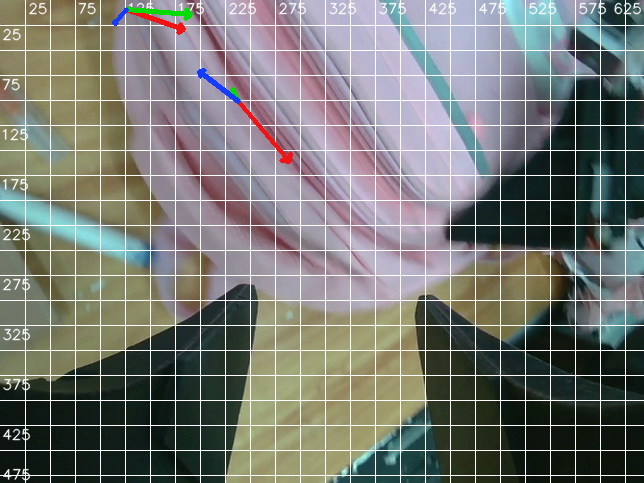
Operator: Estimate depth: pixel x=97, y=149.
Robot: 25.6cm
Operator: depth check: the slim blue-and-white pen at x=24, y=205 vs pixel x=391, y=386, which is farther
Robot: Pixel x=391, y=386
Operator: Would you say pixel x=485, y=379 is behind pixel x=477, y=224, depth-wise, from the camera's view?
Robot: No
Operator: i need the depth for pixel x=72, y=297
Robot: 25.1cm
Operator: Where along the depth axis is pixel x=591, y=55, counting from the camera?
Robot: 25.2cm
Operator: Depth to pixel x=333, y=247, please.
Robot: 24.8cm
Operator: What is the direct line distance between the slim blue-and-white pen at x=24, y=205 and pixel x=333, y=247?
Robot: 16.4cm
